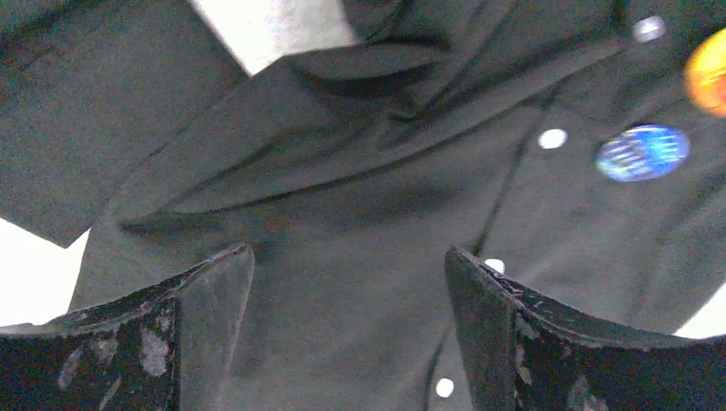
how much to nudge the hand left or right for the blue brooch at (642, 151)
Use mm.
Right by 176 mm
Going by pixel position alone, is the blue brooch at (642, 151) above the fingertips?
Yes
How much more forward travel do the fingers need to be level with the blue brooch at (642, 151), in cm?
Approximately 8.8 cm
